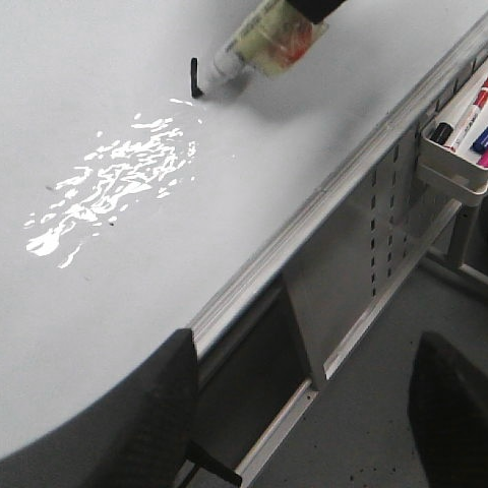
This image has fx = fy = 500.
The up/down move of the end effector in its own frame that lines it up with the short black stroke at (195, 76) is 5.0 centimetres up.
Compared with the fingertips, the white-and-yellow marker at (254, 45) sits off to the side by 2.4 centimetres left.
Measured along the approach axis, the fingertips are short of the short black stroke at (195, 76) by 19.9 centimetres.
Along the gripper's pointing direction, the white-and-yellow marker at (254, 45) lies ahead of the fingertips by 18.3 centimetres.
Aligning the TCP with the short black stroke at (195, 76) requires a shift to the left.
